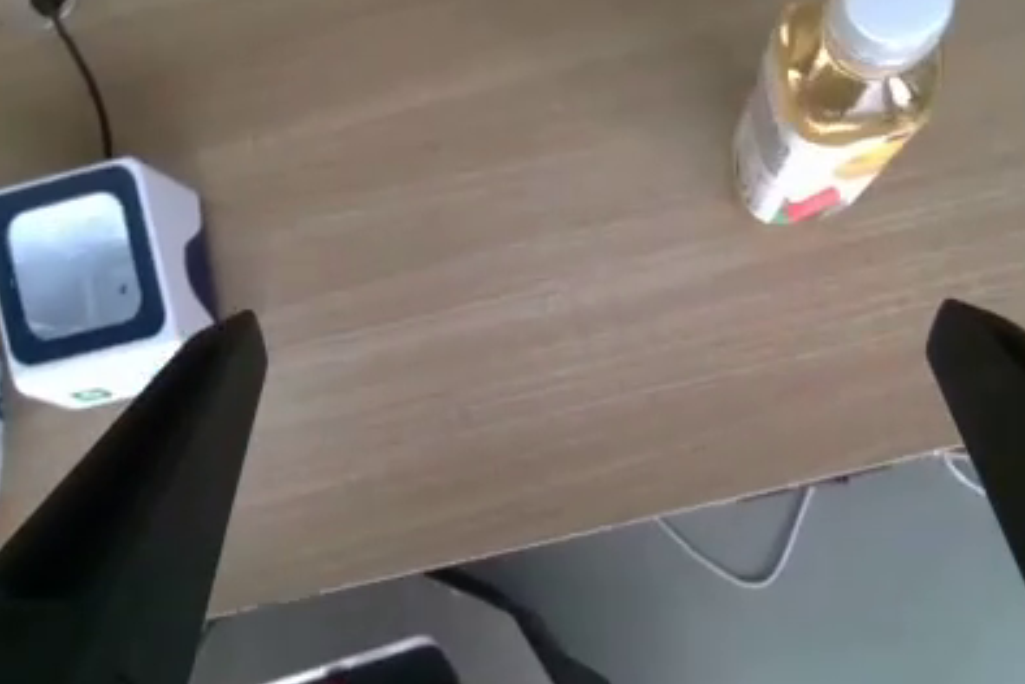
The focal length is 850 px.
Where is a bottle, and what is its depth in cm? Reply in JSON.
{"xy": [849, 68], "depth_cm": 30.8}
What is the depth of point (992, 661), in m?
1.12
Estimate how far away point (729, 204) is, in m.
0.47
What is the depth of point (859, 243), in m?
0.46
